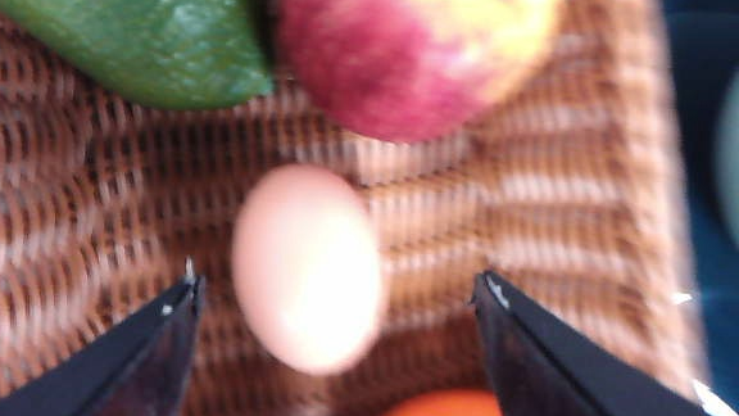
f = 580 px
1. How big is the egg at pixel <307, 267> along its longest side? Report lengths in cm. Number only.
6.0
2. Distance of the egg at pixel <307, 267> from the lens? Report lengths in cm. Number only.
15.8
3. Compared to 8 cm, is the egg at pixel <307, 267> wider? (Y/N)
N
